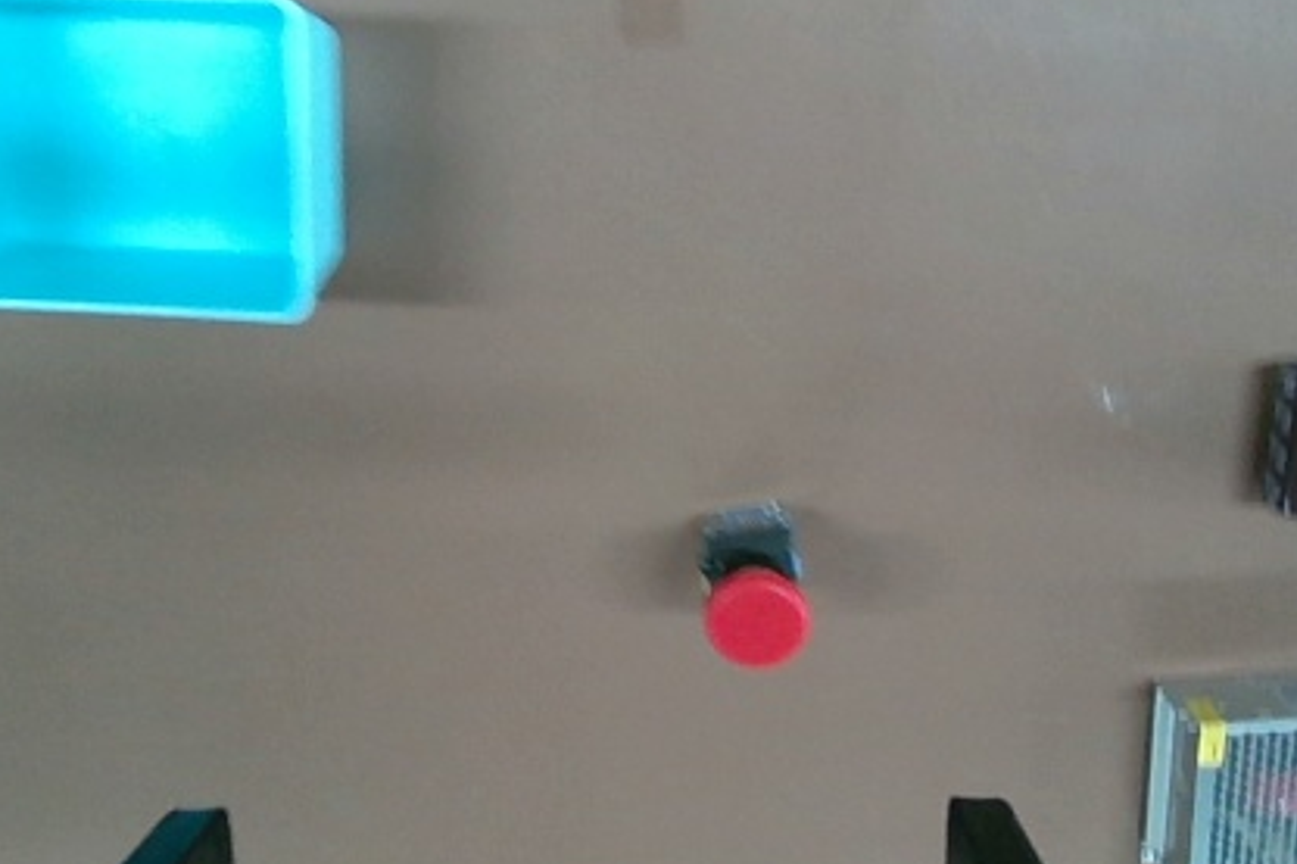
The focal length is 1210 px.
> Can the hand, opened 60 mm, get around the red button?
yes
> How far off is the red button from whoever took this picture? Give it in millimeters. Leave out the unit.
440
